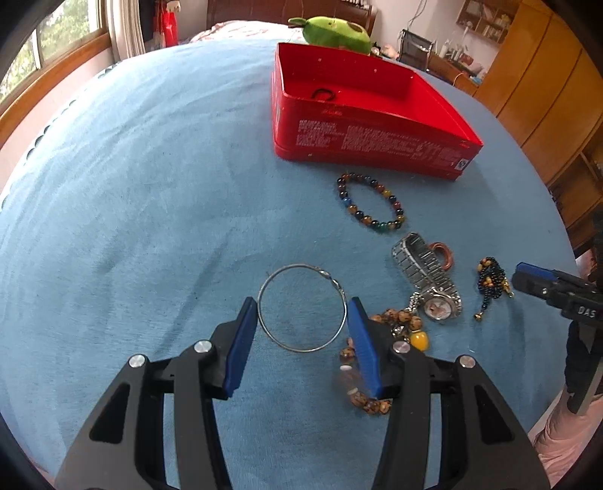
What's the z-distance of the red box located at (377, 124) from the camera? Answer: Roughly 18.2 cm from the viewpoint.
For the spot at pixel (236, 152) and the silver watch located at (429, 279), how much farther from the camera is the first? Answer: I'd say 4.6 cm.
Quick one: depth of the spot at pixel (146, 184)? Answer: About 17.6 cm from the camera.
